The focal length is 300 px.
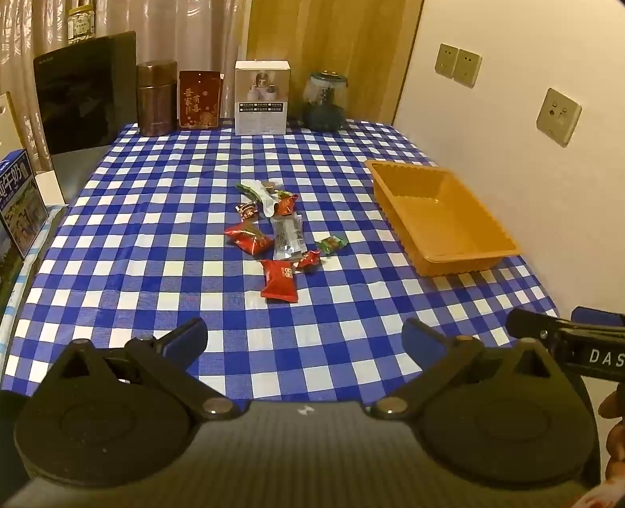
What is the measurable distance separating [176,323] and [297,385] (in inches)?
6.06

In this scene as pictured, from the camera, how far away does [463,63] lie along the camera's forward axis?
55.8 centimetres

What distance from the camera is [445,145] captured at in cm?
70.1

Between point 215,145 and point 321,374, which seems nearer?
point 321,374

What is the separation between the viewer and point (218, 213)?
1.528 feet

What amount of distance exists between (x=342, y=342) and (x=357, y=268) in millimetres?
126

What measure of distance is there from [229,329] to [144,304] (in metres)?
0.112

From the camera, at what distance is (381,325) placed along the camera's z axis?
0.353 m

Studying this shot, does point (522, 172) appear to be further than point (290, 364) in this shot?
Yes

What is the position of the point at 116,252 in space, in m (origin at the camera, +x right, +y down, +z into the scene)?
(-0.283, -0.001, 0.364)

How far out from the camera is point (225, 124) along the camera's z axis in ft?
2.439

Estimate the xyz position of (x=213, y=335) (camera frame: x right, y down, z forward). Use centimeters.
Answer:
(-11.0, 9.1, 30.9)

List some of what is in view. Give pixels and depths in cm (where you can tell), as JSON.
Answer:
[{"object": "silvery sachet", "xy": [288, 239], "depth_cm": 41.5}, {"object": "glass jar", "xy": [326, 102]}, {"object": "twist-wrapped green sweet", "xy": [332, 245], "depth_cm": 43.0}, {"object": "orange plastic tray", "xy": [444, 219], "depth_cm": 54.9}, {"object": "flat red packet", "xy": [279, 281], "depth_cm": 36.1}, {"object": "blue-and-white checked tablecloth", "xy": [154, 243], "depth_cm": 39.2}]

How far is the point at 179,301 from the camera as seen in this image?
33.3 centimetres

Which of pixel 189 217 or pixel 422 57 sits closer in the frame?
pixel 189 217

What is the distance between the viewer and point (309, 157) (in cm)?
65.0

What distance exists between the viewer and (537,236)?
0.460 metres

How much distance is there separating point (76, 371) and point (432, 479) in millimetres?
97
